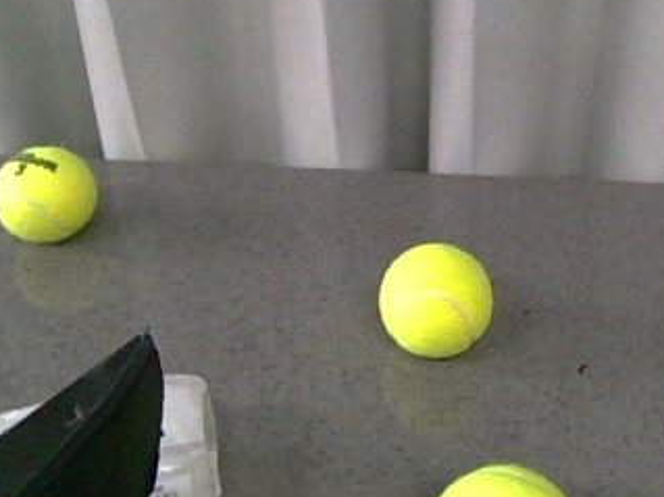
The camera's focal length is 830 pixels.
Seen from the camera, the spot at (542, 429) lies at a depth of 46.0 centimeters.
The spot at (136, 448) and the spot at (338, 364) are 41.6 centimeters apart.
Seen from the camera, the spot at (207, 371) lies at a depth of 51.2 centimeters.
